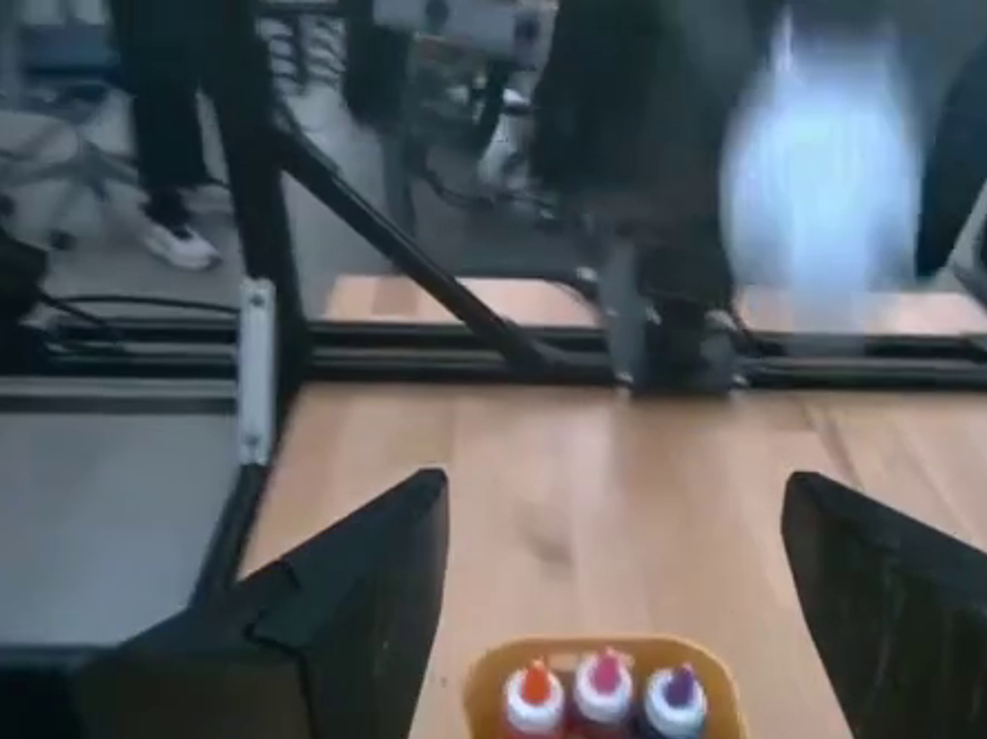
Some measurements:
**Point the gripper at the purple-capped bottle at (669, 724): going by the camera picture, up or down?
A) down B) up**
A

**Which way, and how far, should the hand shift sideways to be centered on the purple-capped bottle at (669, 724)?
A) 1.9 in to the right B) 1.9 in to the left**
A

**Depth to the purple-capped bottle at (669, 724), please.
A) 13.6 in B) 3.5 in C) 6.9 in**
A

